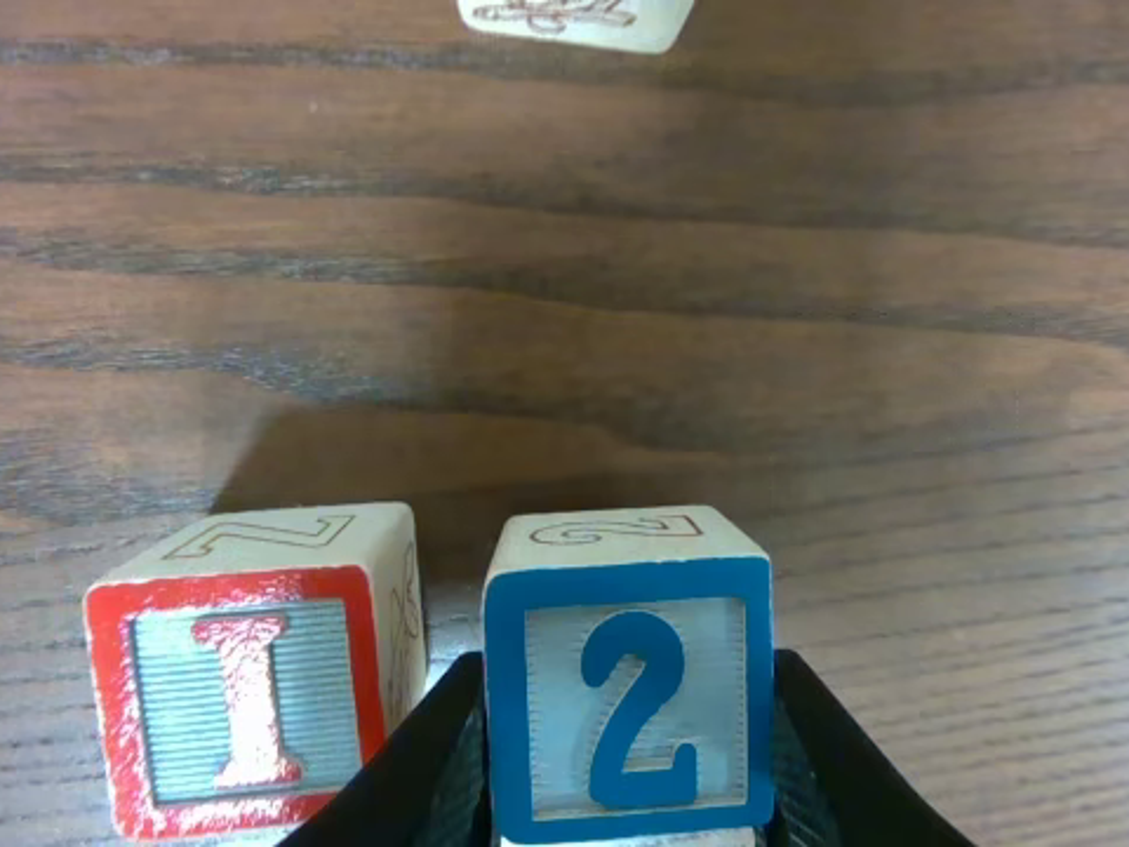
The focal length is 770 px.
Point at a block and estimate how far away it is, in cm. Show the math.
Pixel: (626, 591)
Edge pixels: (485, 682), (772, 666)
Apparent span = √((772 − 485)² + (682 − 666)²) = 287 px
Real span ≈ 2.9 cm
Depth = focal length × real span / apparent span = 770 × 2.9 / 287 = 7.8 cm
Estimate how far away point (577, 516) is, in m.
0.103
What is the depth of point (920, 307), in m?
0.118
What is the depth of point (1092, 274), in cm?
12.1
